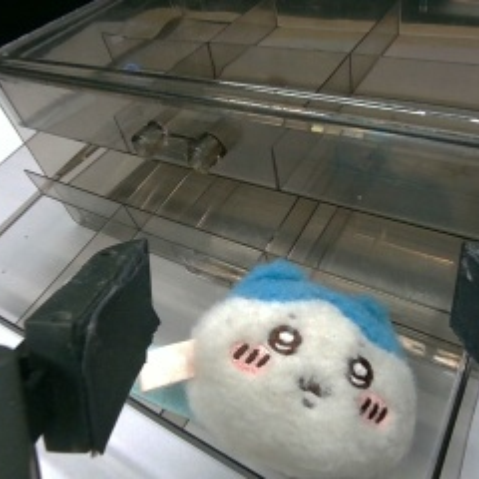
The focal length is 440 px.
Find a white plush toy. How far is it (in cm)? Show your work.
Position in the image: (306, 372)
Endpoints: (194, 328), (414, 428)
Span in pixels = sqrt((414 - 194)**2 + (428 - 328)**2) = 242 px
Real span ~ 6.2 cm
Depth = focal length * real span / span in pixels = 440 * 6.2 / 242 = 11.3 cm
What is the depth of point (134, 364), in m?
0.08
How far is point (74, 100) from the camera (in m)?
0.17
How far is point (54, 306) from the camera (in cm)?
6.8
